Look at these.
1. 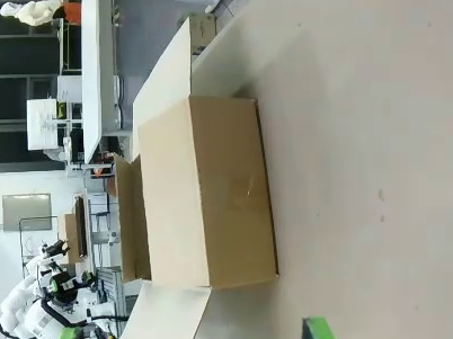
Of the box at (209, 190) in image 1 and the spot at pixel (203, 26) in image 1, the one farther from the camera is the spot at pixel (203, 26) in image 1.
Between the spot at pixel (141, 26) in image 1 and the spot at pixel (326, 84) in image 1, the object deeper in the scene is the spot at pixel (141, 26) in image 1.
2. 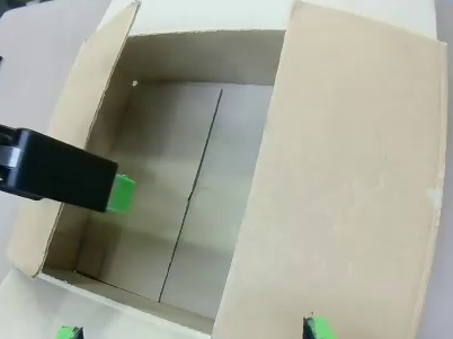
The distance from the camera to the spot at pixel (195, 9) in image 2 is 0.37 meters.
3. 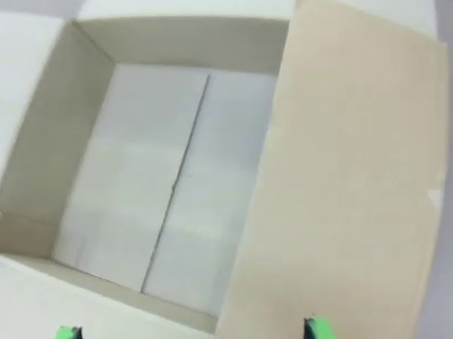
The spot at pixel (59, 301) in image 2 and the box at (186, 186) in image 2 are 0.18 meters apart.
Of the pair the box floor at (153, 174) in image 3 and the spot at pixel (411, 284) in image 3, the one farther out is the box floor at (153, 174) in image 3.
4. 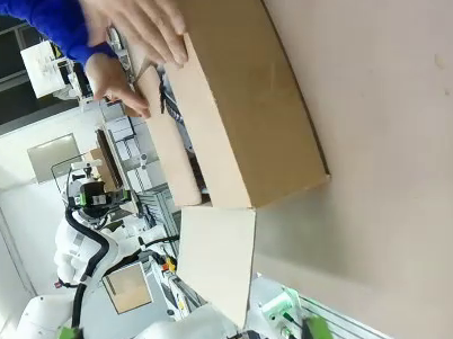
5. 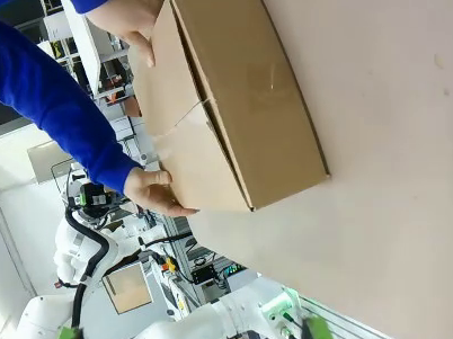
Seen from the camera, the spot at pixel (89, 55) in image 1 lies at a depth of 1.97 meters.
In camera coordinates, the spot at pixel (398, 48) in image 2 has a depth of 0.27 meters.
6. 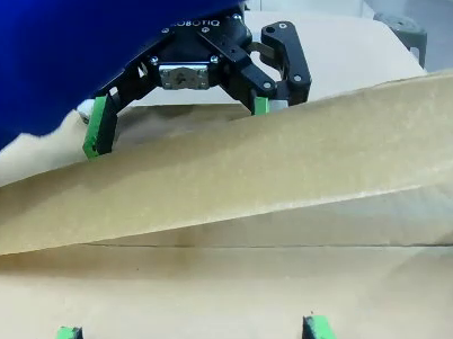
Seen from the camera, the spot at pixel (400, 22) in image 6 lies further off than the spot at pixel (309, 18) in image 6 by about 1.25 meters.
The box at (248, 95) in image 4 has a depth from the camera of 0.42 meters.
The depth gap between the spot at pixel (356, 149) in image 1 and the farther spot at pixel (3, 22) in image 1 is 4.56 meters.
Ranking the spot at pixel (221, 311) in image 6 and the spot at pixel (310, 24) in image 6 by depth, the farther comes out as the spot at pixel (310, 24) in image 6.
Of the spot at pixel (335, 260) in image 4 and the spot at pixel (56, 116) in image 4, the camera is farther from the spot at pixel (56, 116) in image 4.
